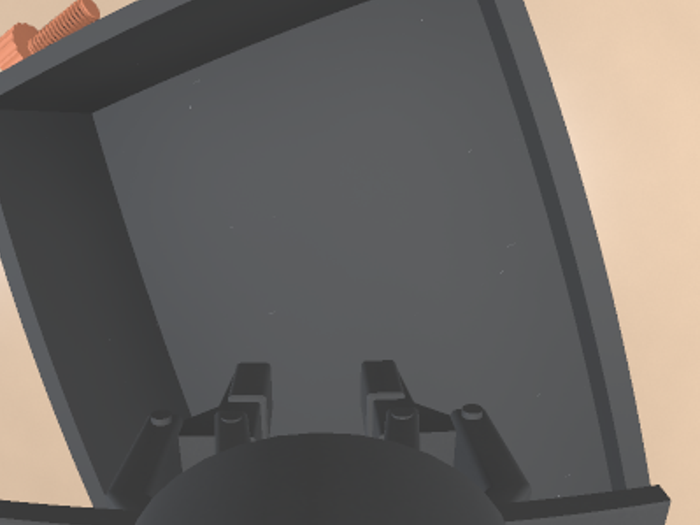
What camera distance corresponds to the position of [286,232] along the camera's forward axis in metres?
0.207

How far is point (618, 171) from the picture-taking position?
188mm

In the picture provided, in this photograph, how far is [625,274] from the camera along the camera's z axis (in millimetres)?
192

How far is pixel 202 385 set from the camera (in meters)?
0.222

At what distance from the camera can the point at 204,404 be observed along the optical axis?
223mm

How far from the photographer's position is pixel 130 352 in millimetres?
201

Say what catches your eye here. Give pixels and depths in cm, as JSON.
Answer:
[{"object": "bin", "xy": [320, 209], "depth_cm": 20.4}, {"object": "bolt", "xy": [32, 41], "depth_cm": 20.0}]

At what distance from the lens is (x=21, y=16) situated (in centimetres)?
21.7

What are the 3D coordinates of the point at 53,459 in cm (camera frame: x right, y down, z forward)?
(-11.6, 7.9, 24.6)

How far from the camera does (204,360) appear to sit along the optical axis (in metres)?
0.221
